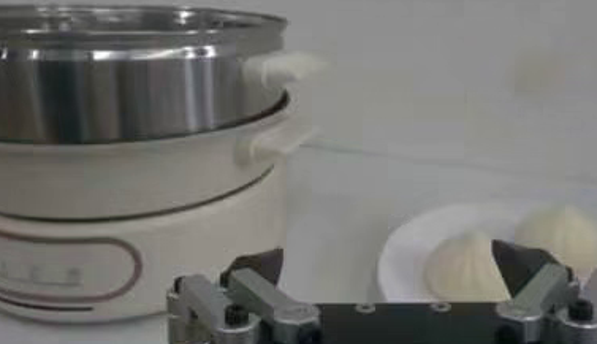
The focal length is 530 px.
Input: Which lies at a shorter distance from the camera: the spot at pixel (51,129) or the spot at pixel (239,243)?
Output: the spot at pixel (51,129)
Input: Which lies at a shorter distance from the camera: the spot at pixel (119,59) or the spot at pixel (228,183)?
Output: the spot at pixel (119,59)
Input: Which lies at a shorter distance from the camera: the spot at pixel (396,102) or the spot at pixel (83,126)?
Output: the spot at pixel (83,126)
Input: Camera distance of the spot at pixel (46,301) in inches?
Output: 17.0 inches
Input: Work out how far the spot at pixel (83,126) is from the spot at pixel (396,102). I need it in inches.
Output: 19.3 inches
